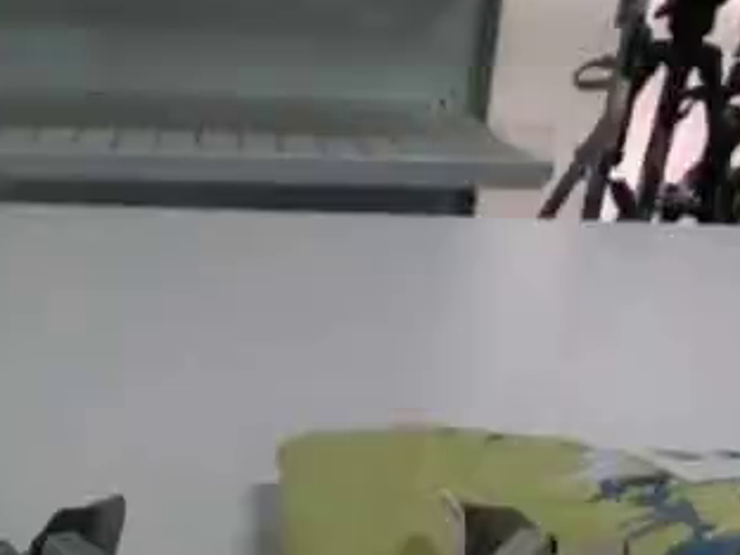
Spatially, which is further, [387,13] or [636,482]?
[387,13]

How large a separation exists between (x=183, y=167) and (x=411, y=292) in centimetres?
62.1

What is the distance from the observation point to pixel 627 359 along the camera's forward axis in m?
0.44

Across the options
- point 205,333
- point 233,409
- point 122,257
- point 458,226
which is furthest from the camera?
point 458,226

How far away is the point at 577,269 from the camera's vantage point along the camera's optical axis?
22.09 inches

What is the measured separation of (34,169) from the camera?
979 mm

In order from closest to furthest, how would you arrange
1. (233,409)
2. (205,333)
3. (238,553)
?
(238,553), (233,409), (205,333)

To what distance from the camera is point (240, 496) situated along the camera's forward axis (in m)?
0.29

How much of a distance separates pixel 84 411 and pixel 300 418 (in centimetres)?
9.5

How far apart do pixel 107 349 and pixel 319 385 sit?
10.9 cm

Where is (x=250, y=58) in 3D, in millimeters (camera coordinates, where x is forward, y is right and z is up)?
(1329, -206, 370)

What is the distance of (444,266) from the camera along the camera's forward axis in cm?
54.1

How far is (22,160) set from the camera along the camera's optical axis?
0.97m

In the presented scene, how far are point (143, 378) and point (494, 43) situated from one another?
3.841ft

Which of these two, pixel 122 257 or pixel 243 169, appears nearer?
pixel 122 257

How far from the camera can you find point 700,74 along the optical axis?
1256 mm

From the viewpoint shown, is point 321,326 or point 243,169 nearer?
point 321,326

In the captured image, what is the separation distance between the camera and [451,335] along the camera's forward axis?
0.44m

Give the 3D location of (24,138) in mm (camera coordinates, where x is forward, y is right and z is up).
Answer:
(1034, -477, 194)

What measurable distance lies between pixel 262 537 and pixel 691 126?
130.3cm

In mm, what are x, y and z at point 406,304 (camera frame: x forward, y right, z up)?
(473, 20, -16)

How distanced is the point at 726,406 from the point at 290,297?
0.756ft

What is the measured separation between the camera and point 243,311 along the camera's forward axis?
1.436ft
